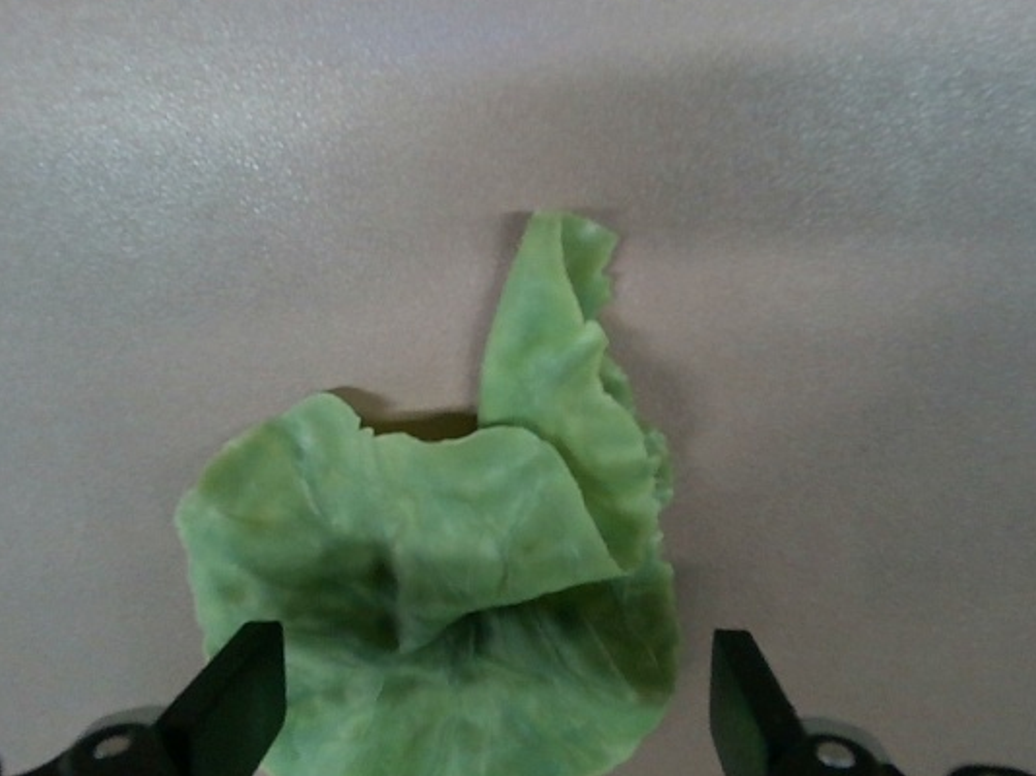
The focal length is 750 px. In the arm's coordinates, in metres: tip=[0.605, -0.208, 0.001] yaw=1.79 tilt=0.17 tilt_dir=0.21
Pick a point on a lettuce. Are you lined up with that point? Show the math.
Lettuce: at (435, 608)
Going straight down, the gripper lands at: (498, 667)
Gap right in the picture ≈ -0.010 m
Gap up in the picture ≈ 0.025 m
Picture right, in the arm's axes = (cos(yaw), sin(yaw)) = (cos(1.79), sin(1.79)) = (-0.217, 0.976)
Picture up, in the arm's axes = (-sin(yaw), cos(yaw)) = (-0.976, -0.217)
Move = gap right * picture right + gap up * picture up = -0.010 * (-0.217, 0.976) + 0.025 * (-0.976, -0.217) = (-0.022, -0.015) m
Goal = tip + move = (0.605, -0.208) + (-0.022, -0.015) = (0.583, -0.223) m
Length of the move = sqrt((-0.022)^2 + (-0.015)^2) = 0.027 m
Lined up (within 0.02 m)? 0.027 >= 0.02, so no
